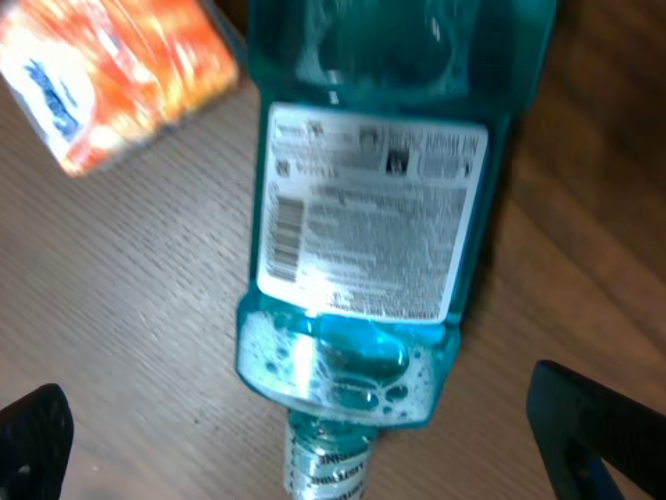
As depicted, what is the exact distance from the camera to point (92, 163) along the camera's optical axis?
13.8cm

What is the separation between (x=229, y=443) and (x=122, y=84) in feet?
0.513

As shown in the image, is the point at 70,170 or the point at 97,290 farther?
the point at 97,290

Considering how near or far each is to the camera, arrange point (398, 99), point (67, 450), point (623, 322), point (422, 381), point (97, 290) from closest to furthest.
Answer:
1. point (67, 450)
2. point (398, 99)
3. point (422, 381)
4. point (623, 322)
5. point (97, 290)

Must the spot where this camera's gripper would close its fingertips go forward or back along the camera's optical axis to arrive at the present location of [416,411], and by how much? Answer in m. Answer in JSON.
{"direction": "forward", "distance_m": 0.045}

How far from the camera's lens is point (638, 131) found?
0.141 metres

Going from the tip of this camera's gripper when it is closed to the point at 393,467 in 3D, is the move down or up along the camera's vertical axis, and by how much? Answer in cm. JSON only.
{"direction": "down", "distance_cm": 5.6}

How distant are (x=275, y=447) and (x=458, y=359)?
89 millimetres

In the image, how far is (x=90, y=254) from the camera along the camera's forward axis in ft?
0.590

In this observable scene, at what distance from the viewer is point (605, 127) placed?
14.2cm

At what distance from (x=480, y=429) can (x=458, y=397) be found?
0.053 ft

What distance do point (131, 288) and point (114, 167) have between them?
0.051 meters

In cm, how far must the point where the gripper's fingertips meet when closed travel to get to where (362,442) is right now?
6.9

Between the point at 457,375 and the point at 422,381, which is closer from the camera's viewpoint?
the point at 422,381

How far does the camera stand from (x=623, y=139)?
14.2 centimetres

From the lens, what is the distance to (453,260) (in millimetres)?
125

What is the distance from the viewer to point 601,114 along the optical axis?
141mm

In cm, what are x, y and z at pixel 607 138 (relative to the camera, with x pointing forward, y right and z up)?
(14.3, 8.1, 3.3)

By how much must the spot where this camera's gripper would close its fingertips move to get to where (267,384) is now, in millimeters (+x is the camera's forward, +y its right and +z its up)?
(46, -11, -8)

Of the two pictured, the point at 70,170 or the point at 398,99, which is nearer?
the point at 398,99

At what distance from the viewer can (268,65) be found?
0.396 feet

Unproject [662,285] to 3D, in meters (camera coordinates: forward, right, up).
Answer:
(0.154, 0.104, -0.011)

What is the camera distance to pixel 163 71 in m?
0.122

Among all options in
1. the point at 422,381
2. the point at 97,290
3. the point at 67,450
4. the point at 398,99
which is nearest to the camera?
the point at 67,450

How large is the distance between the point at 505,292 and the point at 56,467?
0.462 ft

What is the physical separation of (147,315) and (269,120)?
0.109m

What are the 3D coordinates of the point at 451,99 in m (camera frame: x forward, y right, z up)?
(0.116, 0.029, 0.038)
